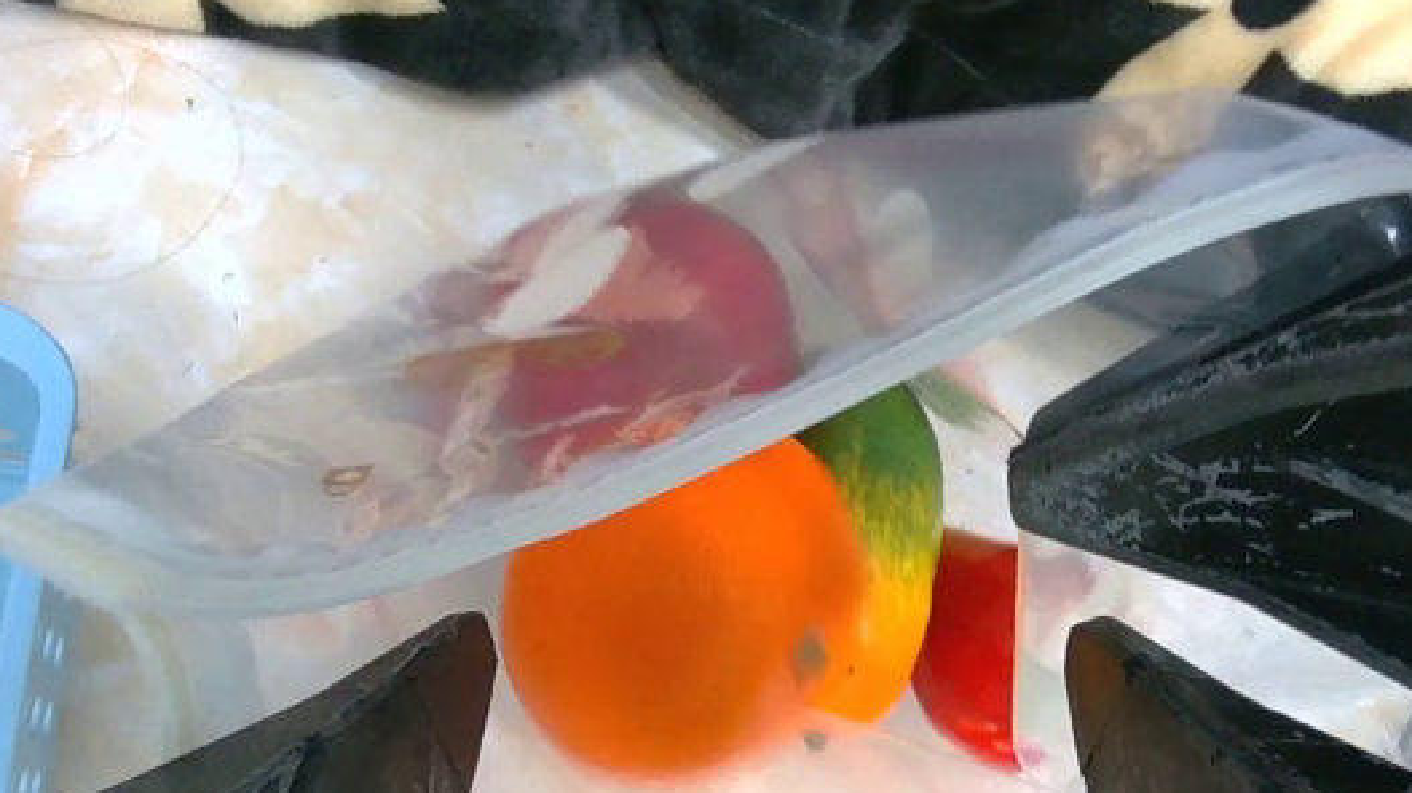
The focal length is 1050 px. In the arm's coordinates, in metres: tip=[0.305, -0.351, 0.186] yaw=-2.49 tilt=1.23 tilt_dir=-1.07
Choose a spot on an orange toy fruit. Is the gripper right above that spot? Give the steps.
Orange toy fruit: at (663, 628)
Spot straight below the gripper: (678, 699)
Gap right in the picture ~ -0.005 m
Gap up in the picture ~ 0.012 m
Picture right, in the arm's axes = (cos(yaw), sin(yaw)) = (cos(-2.49), sin(-2.49)) = (-0.795, -0.606)
Picture up, in the arm's axes = (-sin(yaw), cos(yaw)) = (0.606, -0.795)
Move = gap right * picture right + gap up * picture up = -0.005 * (-0.795, -0.606) + 0.012 * (0.606, -0.795) = (0.011, -0.007) m
Target = tip + move = (0.305, -0.351) + (0.011, -0.007) = (0.316, -0.358) m
Distance to move = sqrt(0.011**2 + (-0.007)**2) = 0.013 m
Lined up (within 0.02 m)? 0.013 < 0.02, so yes
